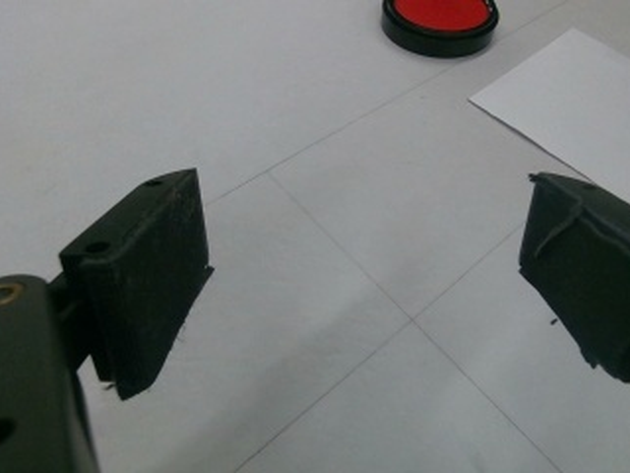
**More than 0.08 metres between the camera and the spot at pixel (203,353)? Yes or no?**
Yes

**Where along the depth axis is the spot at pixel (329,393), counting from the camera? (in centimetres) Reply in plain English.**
Measured from the camera, the spot at pixel (329,393) is 14.0 centimetres away.

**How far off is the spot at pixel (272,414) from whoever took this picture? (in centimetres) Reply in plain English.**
The z-distance from the camera to the spot at pixel (272,414) is 13.7 centimetres.

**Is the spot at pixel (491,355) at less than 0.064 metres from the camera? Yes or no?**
No

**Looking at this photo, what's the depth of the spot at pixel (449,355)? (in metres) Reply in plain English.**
Measured from the camera, the spot at pixel (449,355) is 0.146 metres away.

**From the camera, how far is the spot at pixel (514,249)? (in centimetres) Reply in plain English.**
In this image, the depth of the spot at pixel (514,249) is roughly 17.0 centimetres.

